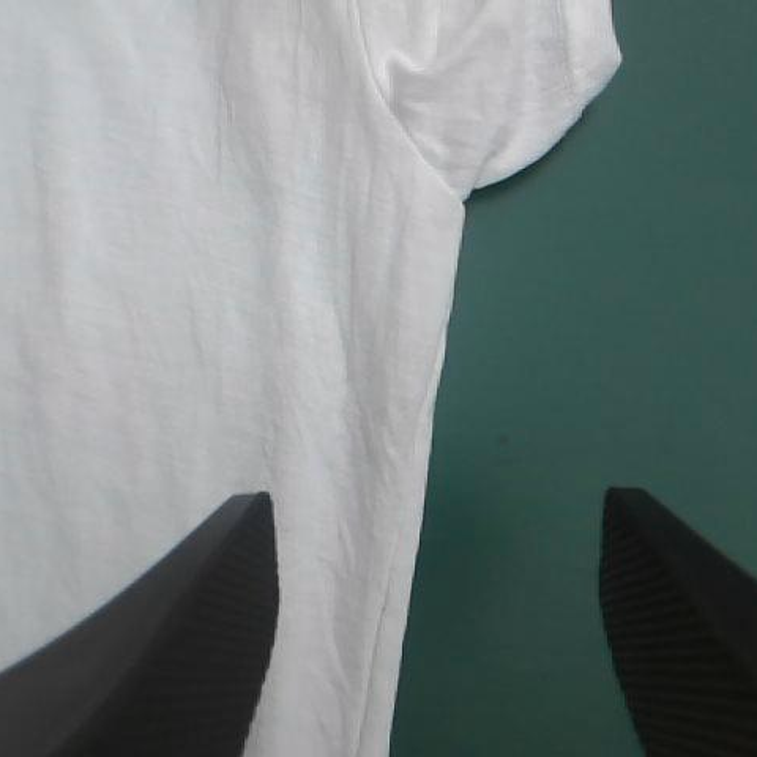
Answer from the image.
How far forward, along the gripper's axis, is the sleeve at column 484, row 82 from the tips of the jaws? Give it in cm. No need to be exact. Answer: 19
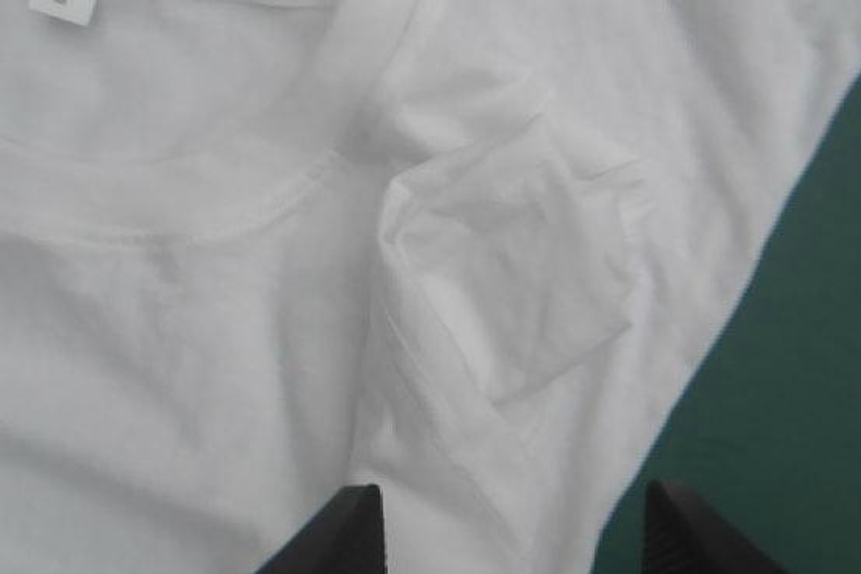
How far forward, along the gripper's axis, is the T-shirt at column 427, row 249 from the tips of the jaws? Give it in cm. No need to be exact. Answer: 11
